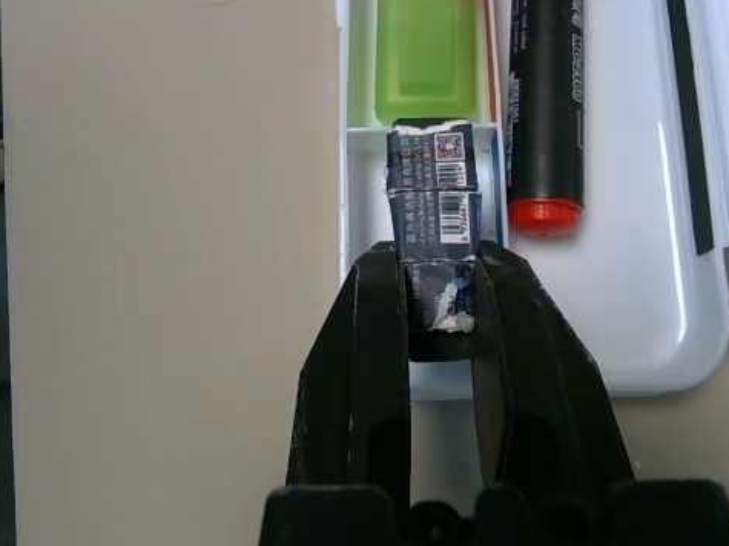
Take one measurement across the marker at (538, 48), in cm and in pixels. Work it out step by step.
Real size ≈ 1.8 cm
Edge pixels: (510, 48), (583, 48)
Size in the image = 583 − 510 = 73 px
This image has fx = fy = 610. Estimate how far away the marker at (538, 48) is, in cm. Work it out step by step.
Distance = focal length × real size ÷ size in the image = 610 × 1.8 ÷ 73 = 15.0 cm
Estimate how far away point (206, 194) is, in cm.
15.8
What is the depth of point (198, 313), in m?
0.15
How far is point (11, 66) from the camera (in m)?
0.17
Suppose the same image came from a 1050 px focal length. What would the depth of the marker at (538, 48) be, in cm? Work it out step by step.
Distance = focal length × real size ÷ size in the image = 1050 × 1.8 ÷ 73 = 25.9 cm
